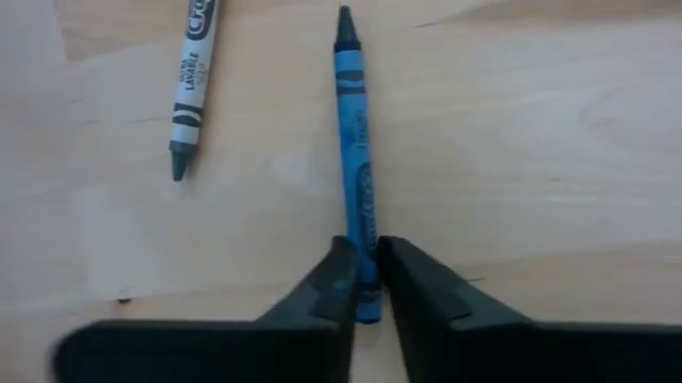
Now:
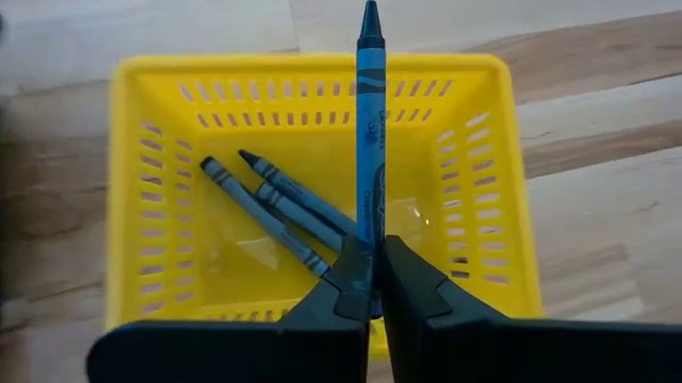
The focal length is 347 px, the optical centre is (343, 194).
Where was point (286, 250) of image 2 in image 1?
out of view
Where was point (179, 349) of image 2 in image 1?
on the gripper
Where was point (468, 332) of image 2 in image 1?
on the gripper
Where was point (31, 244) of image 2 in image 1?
out of view
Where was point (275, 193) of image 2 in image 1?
out of view
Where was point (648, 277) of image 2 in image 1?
out of view
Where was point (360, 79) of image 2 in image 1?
moved
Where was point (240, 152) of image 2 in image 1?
out of view
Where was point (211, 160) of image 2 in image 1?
out of view
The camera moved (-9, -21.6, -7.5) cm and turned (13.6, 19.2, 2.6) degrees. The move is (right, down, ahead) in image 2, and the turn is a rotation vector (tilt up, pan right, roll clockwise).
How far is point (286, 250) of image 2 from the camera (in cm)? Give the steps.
In image 1: out of view, so can't triangulate
Estimated depth ≈ 17.6 cm
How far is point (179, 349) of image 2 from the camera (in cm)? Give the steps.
In image 1: it moves with the camera, so can't triangulate
Estimated depth ≈ 3.5 cm
